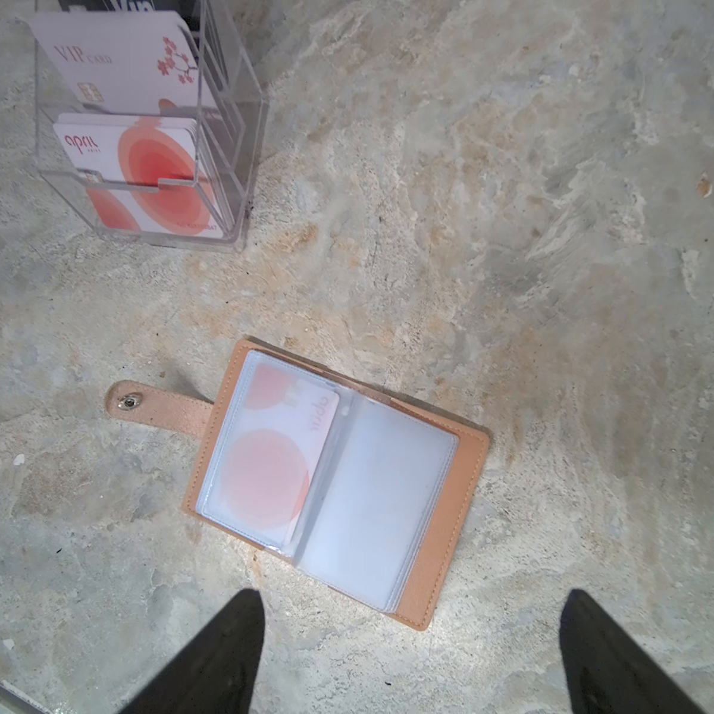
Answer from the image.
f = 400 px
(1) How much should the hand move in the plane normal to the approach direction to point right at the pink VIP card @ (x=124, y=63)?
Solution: Left 0.150 metres, up 0.132 metres
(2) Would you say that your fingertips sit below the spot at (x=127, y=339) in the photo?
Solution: Yes
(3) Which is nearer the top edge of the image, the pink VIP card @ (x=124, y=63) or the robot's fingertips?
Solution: The pink VIP card @ (x=124, y=63)
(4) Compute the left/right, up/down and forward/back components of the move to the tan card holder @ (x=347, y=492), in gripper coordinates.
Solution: Left 0.036 metres, down 0.071 metres, forward 0.117 metres
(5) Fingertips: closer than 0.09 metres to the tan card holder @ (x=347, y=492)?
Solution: No
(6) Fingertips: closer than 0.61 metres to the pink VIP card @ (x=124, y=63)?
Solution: Yes
